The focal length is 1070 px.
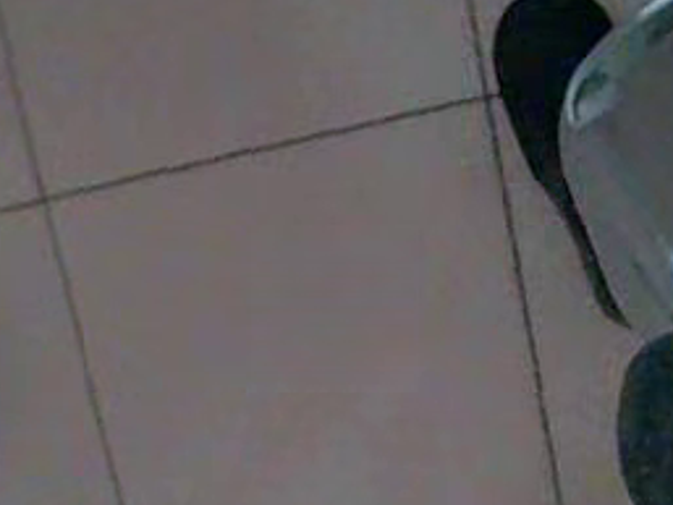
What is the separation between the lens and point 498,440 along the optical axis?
0.658 m

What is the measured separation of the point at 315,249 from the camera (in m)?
0.660

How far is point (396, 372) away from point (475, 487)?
8.9 centimetres

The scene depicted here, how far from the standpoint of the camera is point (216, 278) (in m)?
0.676

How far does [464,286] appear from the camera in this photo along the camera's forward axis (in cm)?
64.6

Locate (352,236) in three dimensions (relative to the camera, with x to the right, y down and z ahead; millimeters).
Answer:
(8, -8, 654)

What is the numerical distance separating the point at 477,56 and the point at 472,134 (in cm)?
4.4

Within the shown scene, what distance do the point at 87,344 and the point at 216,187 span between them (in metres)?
0.142

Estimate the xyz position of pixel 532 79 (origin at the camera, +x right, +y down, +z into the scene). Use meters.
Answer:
(0.108, -0.095, 0.609)

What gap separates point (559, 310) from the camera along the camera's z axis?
0.640 meters

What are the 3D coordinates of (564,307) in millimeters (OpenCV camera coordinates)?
(135, 34, 641)

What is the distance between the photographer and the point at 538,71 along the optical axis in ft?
1.991

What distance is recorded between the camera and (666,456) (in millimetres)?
95

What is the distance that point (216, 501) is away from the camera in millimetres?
704

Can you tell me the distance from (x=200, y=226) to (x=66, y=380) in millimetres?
145

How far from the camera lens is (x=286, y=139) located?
651 millimetres

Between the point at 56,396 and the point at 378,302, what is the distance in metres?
0.233

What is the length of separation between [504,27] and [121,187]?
0.255 meters
